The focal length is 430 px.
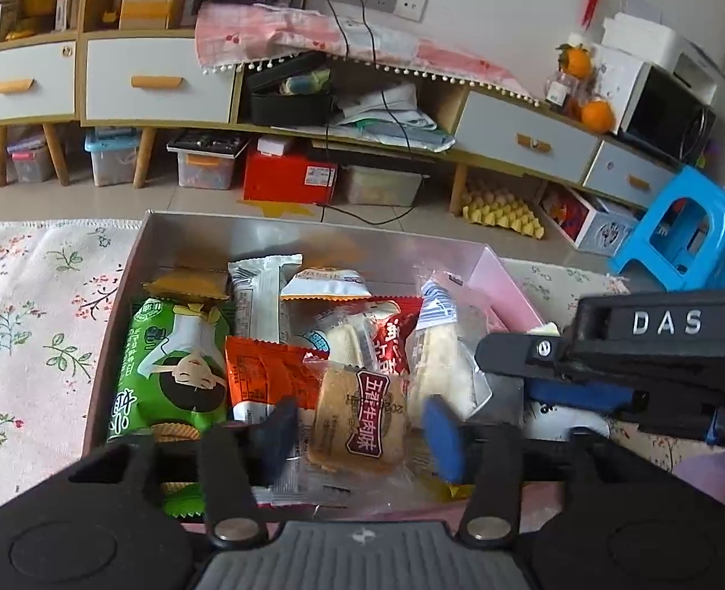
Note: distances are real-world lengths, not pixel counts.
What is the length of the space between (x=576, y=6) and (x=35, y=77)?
1.55m

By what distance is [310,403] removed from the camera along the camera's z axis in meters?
0.17

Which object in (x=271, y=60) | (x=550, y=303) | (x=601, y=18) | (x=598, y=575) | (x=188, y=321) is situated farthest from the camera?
(x=601, y=18)

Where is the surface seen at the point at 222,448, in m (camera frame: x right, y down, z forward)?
(-0.031, 0.034, 0.086)

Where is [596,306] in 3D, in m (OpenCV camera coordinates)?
(0.064, 0.003, 0.104)

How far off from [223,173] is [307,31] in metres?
0.40

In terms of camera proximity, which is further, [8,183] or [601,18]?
[601,18]

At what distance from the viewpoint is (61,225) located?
0.27 meters

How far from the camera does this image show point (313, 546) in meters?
0.06

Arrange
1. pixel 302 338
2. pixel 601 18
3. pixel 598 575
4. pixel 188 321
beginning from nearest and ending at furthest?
pixel 598 575, pixel 188 321, pixel 302 338, pixel 601 18

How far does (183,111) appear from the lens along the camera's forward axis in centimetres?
83.9

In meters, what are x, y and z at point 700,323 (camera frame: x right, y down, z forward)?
(0.078, 0.006, 0.076)

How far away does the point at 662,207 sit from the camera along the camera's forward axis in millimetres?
1095

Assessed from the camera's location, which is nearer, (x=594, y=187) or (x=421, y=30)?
(x=421, y=30)

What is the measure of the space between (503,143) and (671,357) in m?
1.08

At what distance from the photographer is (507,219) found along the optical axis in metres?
1.22

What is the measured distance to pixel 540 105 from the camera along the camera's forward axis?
0.98m

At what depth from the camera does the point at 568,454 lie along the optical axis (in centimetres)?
8.3

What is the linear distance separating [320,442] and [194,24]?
98.8 cm

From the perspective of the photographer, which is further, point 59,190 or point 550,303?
point 59,190

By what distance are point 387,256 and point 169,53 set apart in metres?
0.79

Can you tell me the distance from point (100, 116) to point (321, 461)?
994 mm

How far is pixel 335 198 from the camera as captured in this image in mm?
1099
